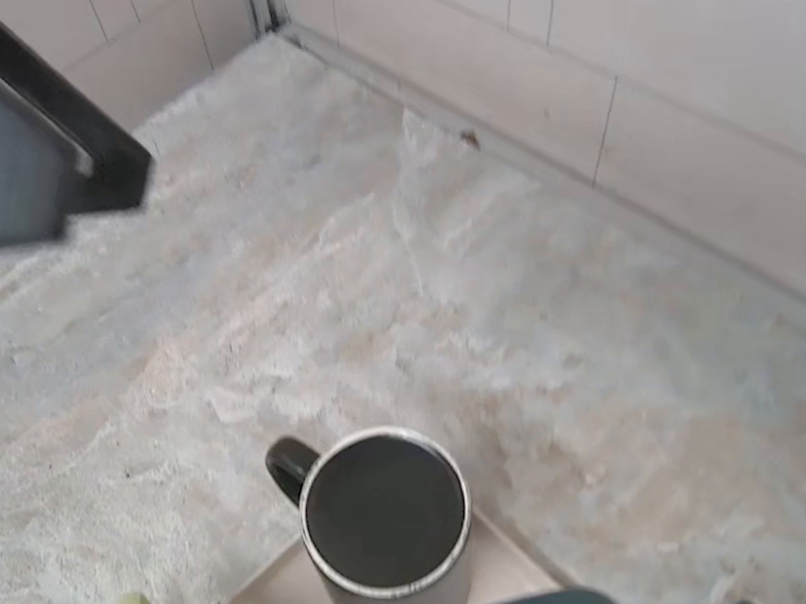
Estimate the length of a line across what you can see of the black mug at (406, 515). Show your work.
True size ≈ 7.6 cm
Opposite edges: (313, 561), (465, 487)
Size in the image = √((465 - 313)² + (561 - 487)²) = 169 px
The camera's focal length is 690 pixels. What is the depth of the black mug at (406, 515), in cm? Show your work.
Depth = focal length × true size / size in the image = 690 × 7.6 / 169 = 31.0 cm
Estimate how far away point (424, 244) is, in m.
0.529
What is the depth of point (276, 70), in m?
0.673
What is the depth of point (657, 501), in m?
0.401
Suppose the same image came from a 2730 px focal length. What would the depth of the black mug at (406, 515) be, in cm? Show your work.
Depth = focal length × true size / size in the image = 2730 × 7.6 / 169 = 122.8 cm
